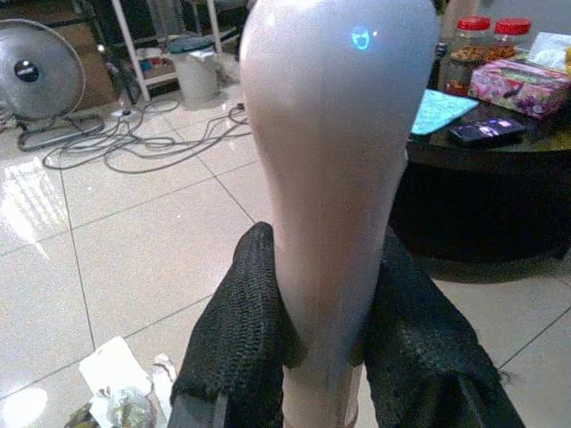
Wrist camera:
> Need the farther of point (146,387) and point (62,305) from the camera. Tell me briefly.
Point (62,305), by depth.
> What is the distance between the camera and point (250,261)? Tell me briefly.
Roughly 0.067 metres.
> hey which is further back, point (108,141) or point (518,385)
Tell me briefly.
Looks like point (108,141).
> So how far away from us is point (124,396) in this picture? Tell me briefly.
About 0.751 metres from the camera.
